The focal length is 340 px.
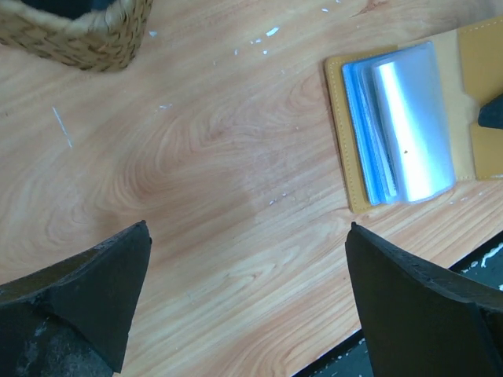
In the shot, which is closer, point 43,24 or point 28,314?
point 28,314

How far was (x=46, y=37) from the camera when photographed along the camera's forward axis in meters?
0.14

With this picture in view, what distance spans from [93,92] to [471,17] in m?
0.26

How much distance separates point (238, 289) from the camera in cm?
21.7

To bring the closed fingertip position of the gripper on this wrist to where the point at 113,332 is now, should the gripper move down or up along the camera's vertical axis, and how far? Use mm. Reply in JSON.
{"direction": "down", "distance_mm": 28}

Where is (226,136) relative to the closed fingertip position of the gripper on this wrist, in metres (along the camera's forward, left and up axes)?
(0.056, 0.013, 0.050)

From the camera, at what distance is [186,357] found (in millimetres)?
213

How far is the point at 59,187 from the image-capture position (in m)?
0.18

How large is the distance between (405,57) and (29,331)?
0.723ft

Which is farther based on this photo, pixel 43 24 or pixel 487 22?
pixel 487 22

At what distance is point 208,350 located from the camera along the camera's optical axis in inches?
8.50

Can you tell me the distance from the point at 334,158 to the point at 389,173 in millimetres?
36

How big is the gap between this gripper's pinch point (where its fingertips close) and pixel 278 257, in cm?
8.0

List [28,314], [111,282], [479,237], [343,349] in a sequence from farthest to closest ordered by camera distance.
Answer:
[479,237] → [343,349] → [111,282] → [28,314]

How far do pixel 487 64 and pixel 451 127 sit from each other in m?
0.04

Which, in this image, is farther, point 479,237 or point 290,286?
point 479,237

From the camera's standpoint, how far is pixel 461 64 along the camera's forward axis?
0.22m

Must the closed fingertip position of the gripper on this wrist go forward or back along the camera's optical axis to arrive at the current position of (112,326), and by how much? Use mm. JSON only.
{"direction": "back", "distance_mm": 42}

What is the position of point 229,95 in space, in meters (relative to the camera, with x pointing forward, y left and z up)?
(0.203, 0.013, 0.055)

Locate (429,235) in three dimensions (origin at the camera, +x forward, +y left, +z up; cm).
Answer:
(25.4, -13.4, -3.6)

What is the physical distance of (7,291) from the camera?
7.6 centimetres

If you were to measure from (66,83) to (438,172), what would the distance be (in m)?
0.23

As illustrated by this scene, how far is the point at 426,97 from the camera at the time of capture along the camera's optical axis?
21.0 cm

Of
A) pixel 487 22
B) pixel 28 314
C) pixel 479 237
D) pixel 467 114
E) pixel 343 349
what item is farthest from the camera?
pixel 479 237

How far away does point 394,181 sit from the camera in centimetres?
22.0

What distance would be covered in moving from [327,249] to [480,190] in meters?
0.14

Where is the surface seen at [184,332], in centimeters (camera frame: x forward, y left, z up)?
(21.0, 4.2, -9.0)
